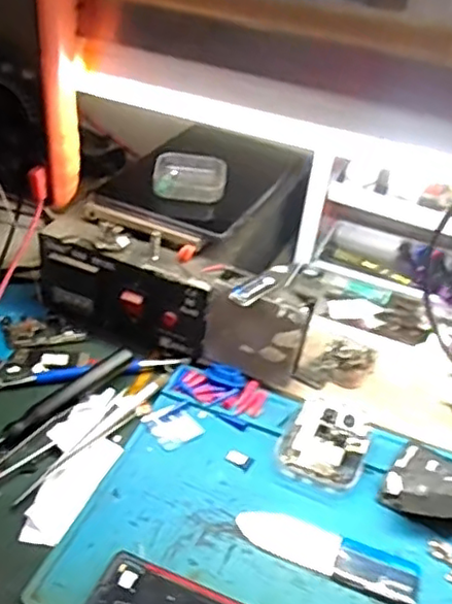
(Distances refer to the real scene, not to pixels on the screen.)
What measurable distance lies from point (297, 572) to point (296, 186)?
15.05 inches

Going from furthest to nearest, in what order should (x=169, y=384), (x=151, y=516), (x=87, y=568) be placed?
(x=169, y=384), (x=151, y=516), (x=87, y=568)

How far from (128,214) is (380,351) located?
264 mm

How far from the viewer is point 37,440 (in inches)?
19.00

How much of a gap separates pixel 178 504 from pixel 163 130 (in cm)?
41.9

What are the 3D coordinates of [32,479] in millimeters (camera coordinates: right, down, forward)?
(-139, 128, 460)

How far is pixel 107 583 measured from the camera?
0.394m

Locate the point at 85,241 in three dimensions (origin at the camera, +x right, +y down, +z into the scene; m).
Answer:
(-0.121, -0.052, 0.570)

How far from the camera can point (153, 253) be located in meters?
0.553

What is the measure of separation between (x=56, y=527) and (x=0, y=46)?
32.7cm

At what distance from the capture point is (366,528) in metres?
0.458

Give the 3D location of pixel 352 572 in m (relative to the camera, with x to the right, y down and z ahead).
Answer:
(0.083, 0.177, 0.430)

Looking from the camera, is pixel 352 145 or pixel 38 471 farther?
pixel 352 145

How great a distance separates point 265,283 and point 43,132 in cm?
20.4

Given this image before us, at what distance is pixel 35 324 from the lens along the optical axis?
0.589m

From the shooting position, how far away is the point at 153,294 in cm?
55.3

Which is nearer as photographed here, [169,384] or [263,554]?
[263,554]

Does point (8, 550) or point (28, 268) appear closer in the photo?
point (8, 550)

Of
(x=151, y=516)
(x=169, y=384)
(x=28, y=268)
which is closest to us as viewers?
(x=151, y=516)

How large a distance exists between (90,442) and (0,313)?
17.1cm

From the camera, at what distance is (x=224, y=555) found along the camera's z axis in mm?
430

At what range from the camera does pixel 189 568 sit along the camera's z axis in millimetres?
420

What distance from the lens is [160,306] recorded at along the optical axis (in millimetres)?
558
